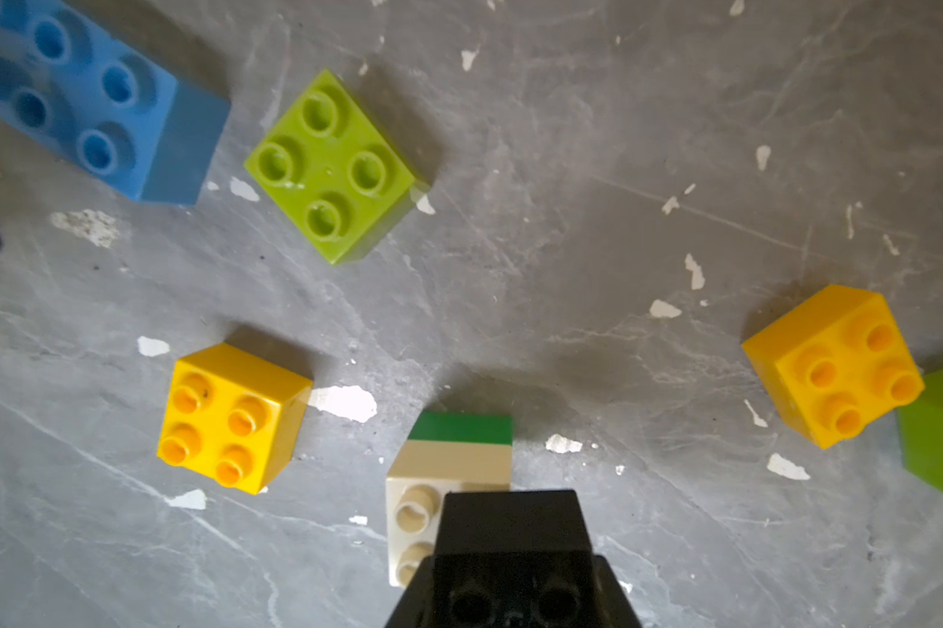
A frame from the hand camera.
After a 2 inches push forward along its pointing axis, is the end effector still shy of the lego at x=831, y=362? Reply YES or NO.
NO
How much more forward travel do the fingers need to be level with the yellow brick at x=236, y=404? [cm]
The forward offset of the yellow brick at x=236, y=404 from the gripper's fingertips along the gripper's axis is 3 centimetres.
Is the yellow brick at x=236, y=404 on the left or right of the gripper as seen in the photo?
To line up with the yellow brick at x=236, y=404, the gripper must shift left.
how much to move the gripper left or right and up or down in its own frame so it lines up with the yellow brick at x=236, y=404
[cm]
To center the yellow brick at x=236, y=404 on the tool axis, the gripper moves 8 centimetres to the left and 2 centimetres up.
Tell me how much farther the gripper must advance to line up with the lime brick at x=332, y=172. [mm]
The along-axis distance from the fingertips to the lime brick at x=332, y=172 works out to 46 millimetres.
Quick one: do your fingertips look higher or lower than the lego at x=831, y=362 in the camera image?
In the camera image, the fingertips appear lower than the lego at x=831, y=362.
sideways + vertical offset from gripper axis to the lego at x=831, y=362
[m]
To line the gripper up with the lego at x=831, y=362 in its own frame, it should move 0.09 metres to the right and 0.03 metres up.
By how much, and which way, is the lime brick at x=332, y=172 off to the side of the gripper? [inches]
The arm's lateral step to align the jaws with the lime brick at x=332, y=172 is 2 inches to the left.
